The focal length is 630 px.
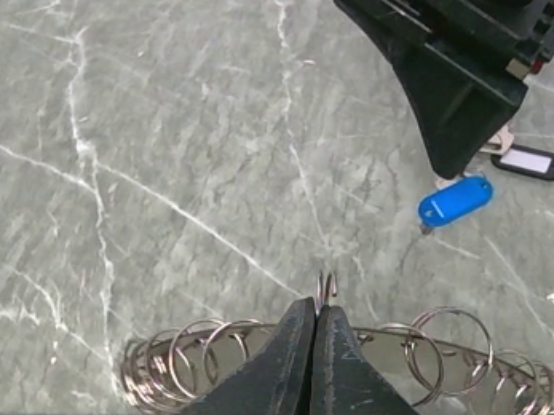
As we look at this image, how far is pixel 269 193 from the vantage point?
0.430 metres

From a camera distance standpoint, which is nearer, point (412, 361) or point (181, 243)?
point (412, 361)

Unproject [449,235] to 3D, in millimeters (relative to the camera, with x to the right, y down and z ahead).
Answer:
(105, 17, 373)

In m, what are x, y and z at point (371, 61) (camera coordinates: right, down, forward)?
(0.072, -0.110, 0.476)

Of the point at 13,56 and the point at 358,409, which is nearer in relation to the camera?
the point at 358,409

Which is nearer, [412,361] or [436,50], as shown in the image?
[436,50]

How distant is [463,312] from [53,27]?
0.468 m

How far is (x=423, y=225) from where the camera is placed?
38.2 centimetres

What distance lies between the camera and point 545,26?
27.9 cm

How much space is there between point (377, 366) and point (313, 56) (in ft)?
0.852

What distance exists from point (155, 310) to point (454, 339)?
186 mm

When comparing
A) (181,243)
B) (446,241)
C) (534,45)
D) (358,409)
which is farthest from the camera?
(181,243)

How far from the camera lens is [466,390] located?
30.9 cm

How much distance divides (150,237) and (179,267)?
0.036 m

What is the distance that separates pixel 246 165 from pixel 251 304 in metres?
0.111

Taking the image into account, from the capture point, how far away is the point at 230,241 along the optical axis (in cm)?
41.6

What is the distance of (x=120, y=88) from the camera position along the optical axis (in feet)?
1.756

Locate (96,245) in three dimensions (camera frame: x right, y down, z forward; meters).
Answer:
(-0.123, 0.027, 0.446)

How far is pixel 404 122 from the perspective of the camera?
1.422ft

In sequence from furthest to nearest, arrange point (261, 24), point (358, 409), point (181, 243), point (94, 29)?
point (94, 29) > point (261, 24) > point (181, 243) > point (358, 409)

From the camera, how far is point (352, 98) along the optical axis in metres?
0.460

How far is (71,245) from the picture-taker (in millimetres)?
452

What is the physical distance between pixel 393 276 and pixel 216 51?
263mm
